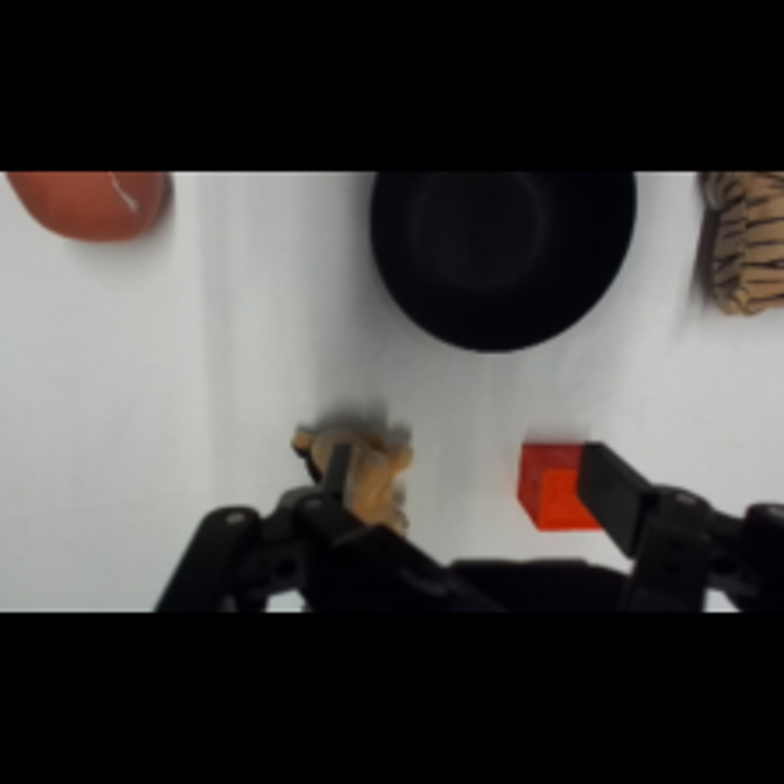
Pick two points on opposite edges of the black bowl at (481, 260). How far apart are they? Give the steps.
True size ≈ 16.8 cm
Edge pixels: (379, 262), (621, 262)
Size in pixels = 621 − 379 = 242 px
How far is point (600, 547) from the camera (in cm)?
41.4
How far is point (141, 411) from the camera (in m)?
0.374
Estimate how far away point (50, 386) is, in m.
0.368
